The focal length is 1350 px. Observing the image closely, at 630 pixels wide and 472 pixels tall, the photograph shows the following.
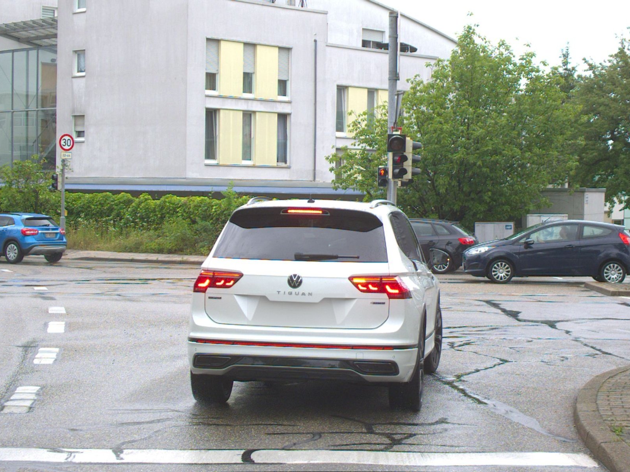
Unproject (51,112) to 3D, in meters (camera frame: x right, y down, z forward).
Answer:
(-12.85, -5.98, 65.91)

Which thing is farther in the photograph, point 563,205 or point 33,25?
point 33,25

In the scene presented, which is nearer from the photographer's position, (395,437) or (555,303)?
(395,437)

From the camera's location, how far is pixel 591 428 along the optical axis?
959 cm

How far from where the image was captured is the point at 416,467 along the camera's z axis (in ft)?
27.9

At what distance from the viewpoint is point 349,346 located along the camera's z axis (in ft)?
31.2

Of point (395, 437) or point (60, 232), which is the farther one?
point (60, 232)

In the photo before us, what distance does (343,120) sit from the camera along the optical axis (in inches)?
2336

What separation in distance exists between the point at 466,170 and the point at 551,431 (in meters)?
29.0

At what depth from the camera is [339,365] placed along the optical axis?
9.48 metres

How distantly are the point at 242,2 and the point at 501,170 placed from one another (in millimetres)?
19493

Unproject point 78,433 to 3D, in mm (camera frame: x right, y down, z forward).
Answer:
(-1635, 1356, 9342)

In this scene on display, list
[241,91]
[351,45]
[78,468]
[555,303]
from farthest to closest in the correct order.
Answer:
[351,45] → [241,91] → [555,303] → [78,468]

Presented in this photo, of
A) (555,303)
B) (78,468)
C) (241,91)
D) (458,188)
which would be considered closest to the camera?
(78,468)

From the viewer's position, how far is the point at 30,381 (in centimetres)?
1204

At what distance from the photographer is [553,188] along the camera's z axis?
4144cm

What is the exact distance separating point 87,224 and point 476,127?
1754 cm

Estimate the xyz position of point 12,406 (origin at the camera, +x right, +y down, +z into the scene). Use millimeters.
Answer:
(-2352, 1321, 10515)

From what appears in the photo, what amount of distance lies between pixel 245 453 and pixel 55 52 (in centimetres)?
5952

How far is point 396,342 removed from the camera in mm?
9552

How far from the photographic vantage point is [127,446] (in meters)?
8.83

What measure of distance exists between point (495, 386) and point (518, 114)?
28.8 m

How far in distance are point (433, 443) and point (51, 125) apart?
5879cm
